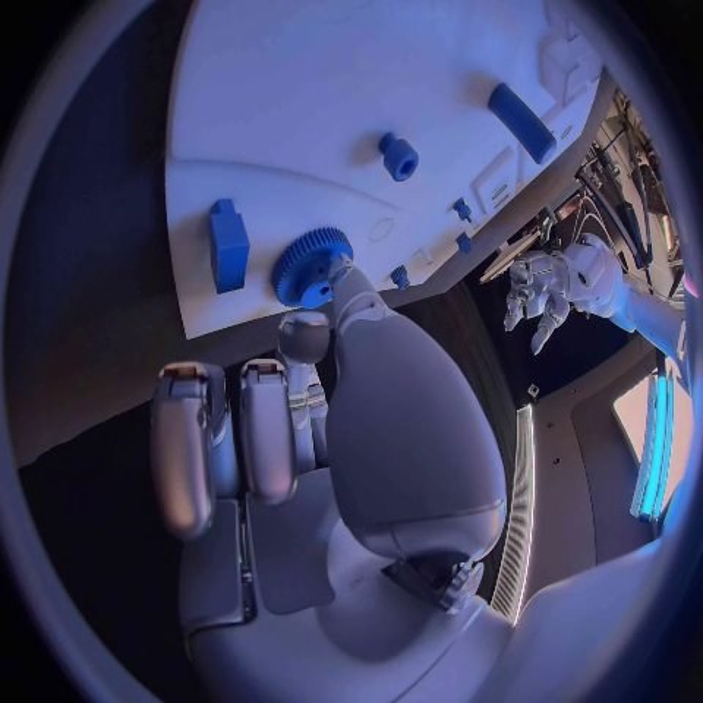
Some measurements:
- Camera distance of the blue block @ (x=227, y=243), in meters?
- 0.06m
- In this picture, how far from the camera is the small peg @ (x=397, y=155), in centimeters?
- 6cm
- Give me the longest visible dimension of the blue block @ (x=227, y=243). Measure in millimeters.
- 31mm
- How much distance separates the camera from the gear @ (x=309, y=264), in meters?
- 0.12m
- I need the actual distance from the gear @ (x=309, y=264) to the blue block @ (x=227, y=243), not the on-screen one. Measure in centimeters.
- 6cm
